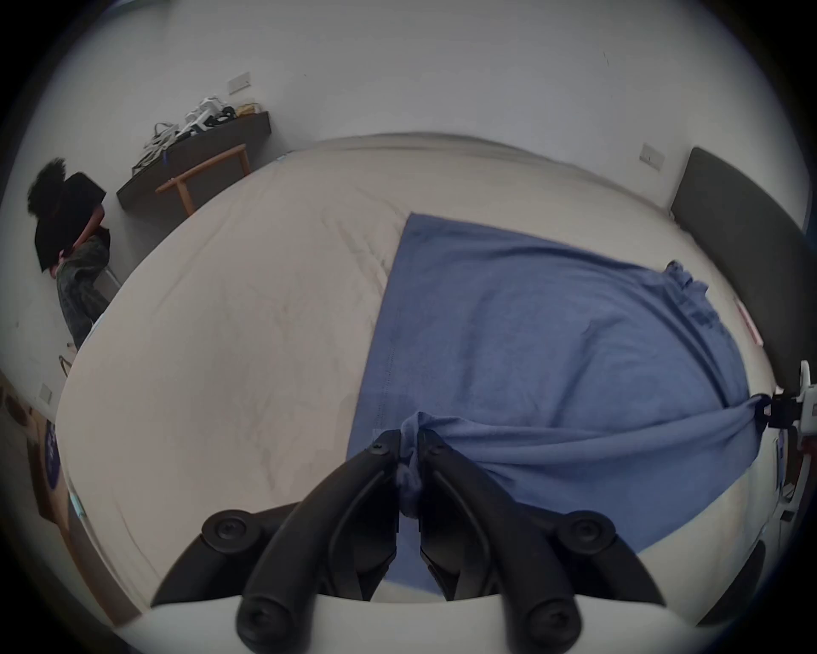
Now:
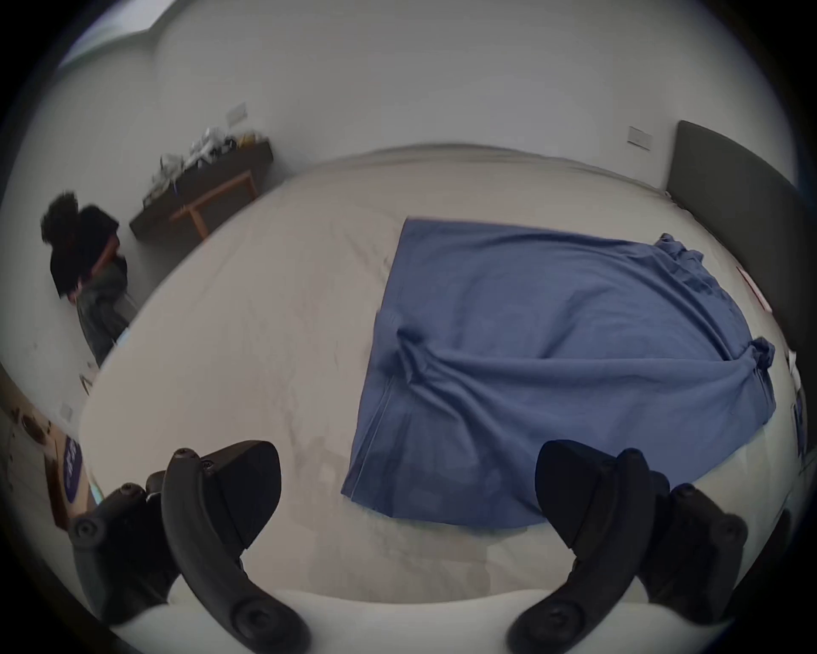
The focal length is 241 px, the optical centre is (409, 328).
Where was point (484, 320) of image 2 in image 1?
[495, 350]
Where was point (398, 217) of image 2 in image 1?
[401, 212]
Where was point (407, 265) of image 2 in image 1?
[409, 271]
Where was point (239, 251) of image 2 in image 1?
[221, 234]
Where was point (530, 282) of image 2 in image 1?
[545, 307]
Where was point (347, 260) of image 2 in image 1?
[338, 258]
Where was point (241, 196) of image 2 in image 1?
[232, 171]
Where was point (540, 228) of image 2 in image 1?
[554, 242]
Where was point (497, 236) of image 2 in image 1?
[509, 246]
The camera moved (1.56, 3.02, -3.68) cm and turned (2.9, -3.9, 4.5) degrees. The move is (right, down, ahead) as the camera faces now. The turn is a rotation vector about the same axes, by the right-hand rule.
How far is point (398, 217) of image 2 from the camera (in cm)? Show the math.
Same point in image 1: (401, 212)
Lens distortion: too large to triangulate
Depth by eye ≈ 39.9 cm
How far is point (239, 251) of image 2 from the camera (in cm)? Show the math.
Same point in image 1: (221, 234)
Lens distortion: too large to triangulate
Depth by eye ≈ 41.8 cm
